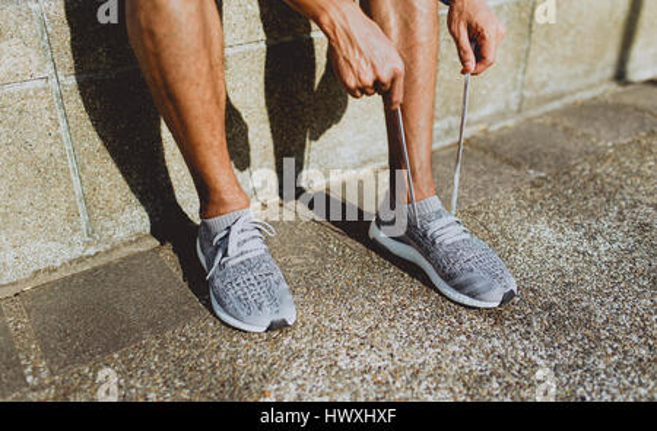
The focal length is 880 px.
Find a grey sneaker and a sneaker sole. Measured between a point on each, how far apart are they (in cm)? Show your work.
Grey sneaker: pixel (450, 256), depth ≈ 136.3 cm
Sneaker sole: pixel (429, 269), depth ≈ 139.2 cm
Offset across the image ≈ 3.6 cm
Depth offset = 139.2 - 136.3 = 2.9 cm
Total distance = √(offset across the image² + depth offset²) = √(3.6² + 2.9²) = 4.6 cm
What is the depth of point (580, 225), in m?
1.549
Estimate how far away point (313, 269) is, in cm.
144.0
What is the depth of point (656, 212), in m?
1.586
